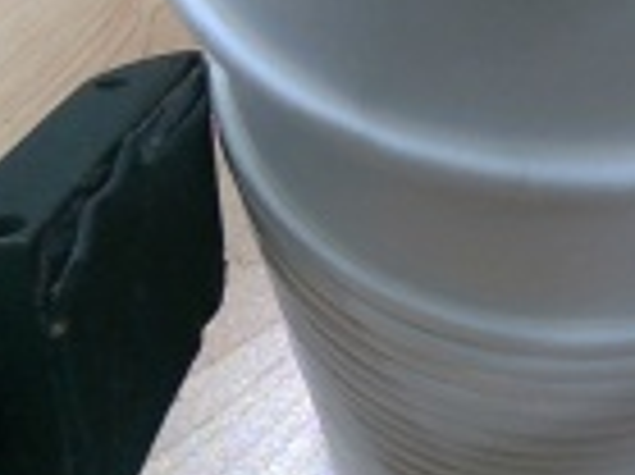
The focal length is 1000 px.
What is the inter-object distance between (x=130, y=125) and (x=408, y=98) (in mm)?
37

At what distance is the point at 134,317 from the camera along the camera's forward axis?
0.292ft

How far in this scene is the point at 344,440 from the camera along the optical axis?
139 millimetres

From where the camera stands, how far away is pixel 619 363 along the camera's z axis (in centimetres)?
7.9

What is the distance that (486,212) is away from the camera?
66 mm

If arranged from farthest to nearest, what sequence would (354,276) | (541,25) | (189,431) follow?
1. (189,431)
2. (354,276)
3. (541,25)

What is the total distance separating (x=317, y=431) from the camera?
182mm

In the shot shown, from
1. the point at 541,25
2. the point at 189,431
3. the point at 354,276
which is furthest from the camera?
the point at 189,431

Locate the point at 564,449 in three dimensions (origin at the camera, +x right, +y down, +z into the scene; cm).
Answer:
(2.4, 2.1, 9.7)

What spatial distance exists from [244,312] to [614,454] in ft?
0.345

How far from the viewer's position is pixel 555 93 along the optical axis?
5.6 cm

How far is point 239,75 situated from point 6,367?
2.8 cm

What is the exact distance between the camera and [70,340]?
7.8cm

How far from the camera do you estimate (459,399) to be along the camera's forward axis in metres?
0.091

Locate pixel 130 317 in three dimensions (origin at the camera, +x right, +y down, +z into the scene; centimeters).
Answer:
(-1.5, 0.6, 8.8)

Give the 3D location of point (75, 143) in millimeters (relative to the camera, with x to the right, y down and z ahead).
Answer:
(-20, -8, 87)

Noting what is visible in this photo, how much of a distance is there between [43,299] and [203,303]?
0.030 meters

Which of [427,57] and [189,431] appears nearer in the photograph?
[427,57]

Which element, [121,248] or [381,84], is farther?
[121,248]

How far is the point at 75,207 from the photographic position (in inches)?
3.16
